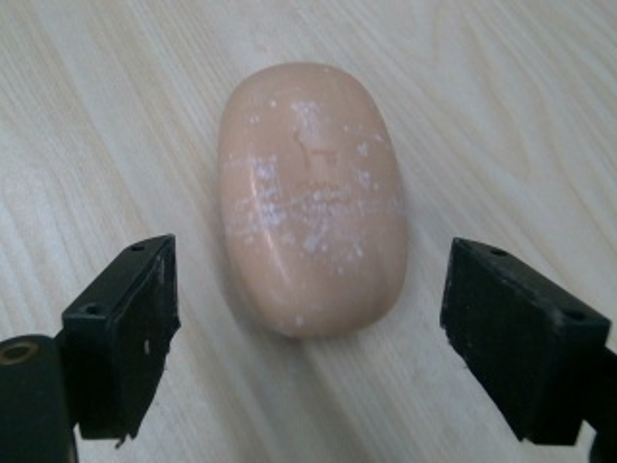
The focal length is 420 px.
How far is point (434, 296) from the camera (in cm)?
14.7
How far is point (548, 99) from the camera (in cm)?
16.6
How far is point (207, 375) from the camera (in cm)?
13.9
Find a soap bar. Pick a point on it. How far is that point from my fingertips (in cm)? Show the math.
Where the fingertips would meet: pixel (302, 255), depth ≈ 11.2 cm
Soap bar: pixel (311, 186), depth ≈ 12.7 cm
Forward = object depth - fingertip depth = 12.7 - 11.2 = 1.5 cm
Right of the fingertips ≈ 0.4 cm
Down from the fingertips ≈ -2.0 cm
Total distance = sqrt(forward^2 + right^2 + down^2) = sqrt(1.5^2 + 0.4^2 + (-2.0)^2) = 2.5 cm
